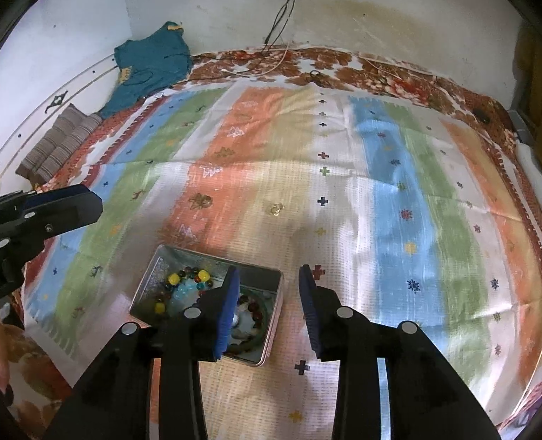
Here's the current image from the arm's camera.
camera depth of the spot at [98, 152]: 18.7in
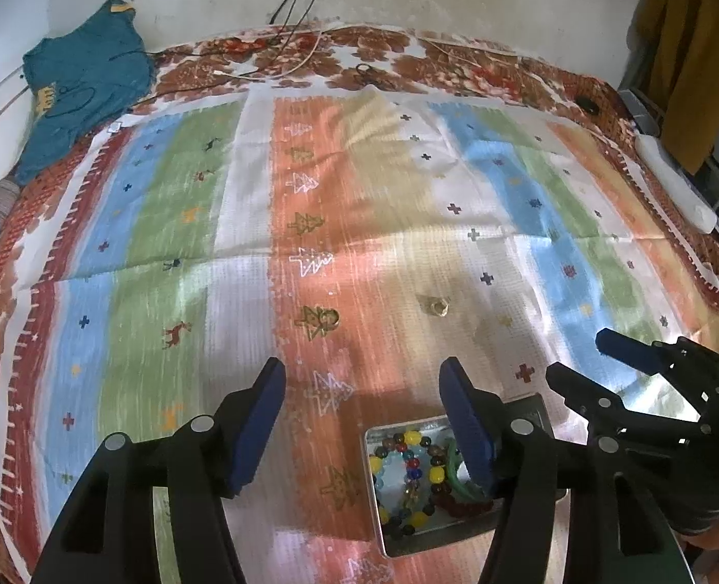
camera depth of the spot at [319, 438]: 9.2in
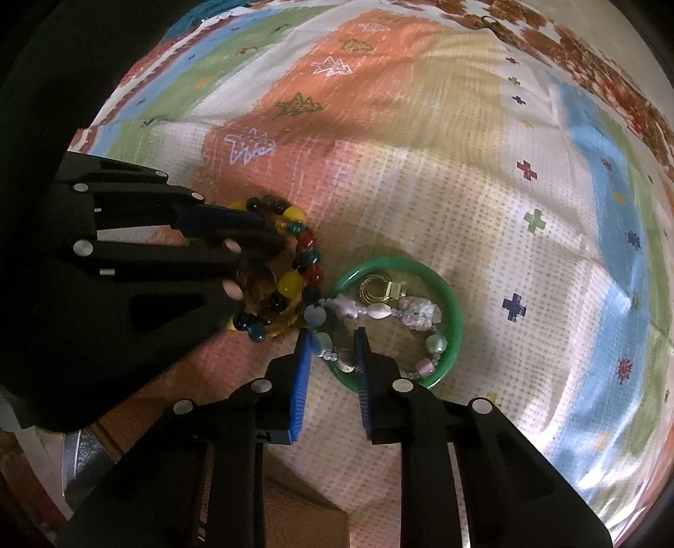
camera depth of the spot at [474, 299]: 4.9in
